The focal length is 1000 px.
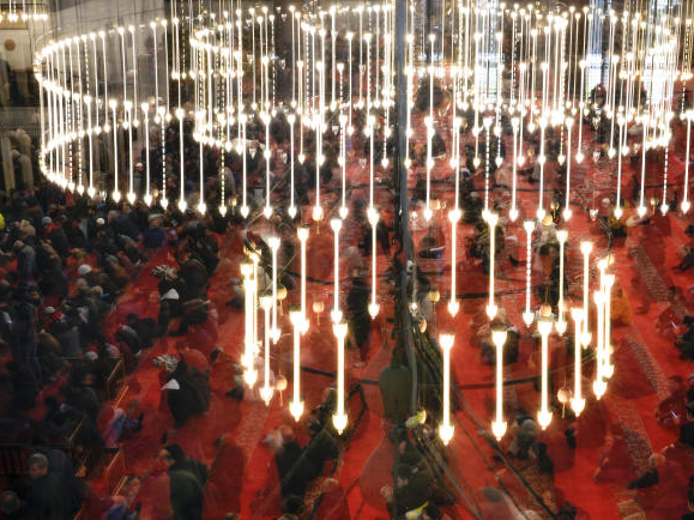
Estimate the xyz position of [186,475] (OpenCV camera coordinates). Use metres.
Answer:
(-1.08, 1.45, 6.90)

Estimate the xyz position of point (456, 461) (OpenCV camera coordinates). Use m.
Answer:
(0.81, 1.50, 7.42)

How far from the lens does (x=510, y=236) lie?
1315cm

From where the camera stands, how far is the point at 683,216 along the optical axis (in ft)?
46.2

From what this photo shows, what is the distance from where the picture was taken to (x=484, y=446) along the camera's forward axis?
8.32 metres

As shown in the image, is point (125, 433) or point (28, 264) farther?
point (28, 264)

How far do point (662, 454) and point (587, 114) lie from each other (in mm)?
13340

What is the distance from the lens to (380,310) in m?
10.4

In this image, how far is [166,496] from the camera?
7005 mm

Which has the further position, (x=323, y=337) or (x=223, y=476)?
(x=323, y=337)

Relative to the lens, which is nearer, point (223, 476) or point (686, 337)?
point (223, 476)

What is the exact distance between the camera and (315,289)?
11759mm

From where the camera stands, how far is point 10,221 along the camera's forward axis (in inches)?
546

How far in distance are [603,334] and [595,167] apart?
38.1 feet

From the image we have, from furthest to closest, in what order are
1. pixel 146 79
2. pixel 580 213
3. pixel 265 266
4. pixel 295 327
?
pixel 146 79
pixel 580 213
pixel 265 266
pixel 295 327

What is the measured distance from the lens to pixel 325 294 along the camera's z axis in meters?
11.3

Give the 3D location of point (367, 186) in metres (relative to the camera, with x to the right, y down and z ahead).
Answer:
(0.28, -1.02, 13.87)

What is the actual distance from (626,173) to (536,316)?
8316 millimetres

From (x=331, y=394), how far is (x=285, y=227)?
9.92 feet

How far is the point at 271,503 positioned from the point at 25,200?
8164mm

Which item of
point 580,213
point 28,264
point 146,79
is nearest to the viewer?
point 28,264

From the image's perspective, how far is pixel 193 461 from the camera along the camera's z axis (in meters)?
7.23

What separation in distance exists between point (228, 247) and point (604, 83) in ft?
40.6
